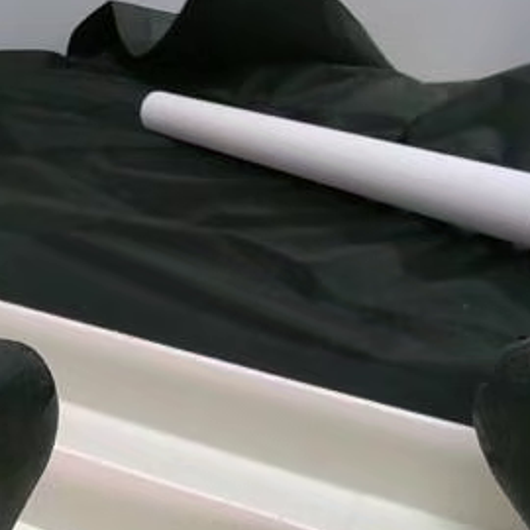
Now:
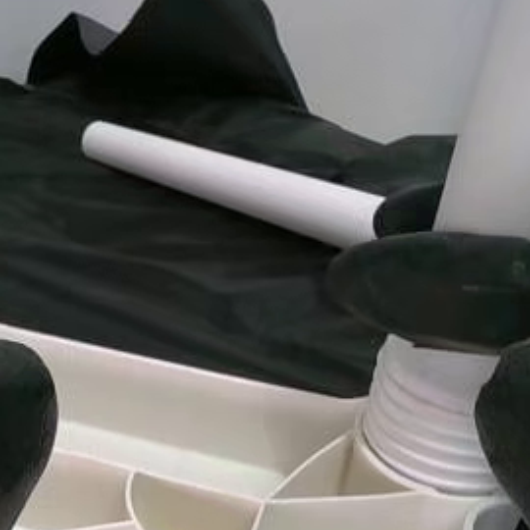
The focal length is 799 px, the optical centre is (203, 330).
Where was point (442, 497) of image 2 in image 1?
out of view
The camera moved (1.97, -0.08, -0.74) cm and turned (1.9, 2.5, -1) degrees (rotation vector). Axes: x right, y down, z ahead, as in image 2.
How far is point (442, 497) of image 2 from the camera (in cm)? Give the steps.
In image 1: out of view, so can't triangulate
Depth ≈ 22.5 cm
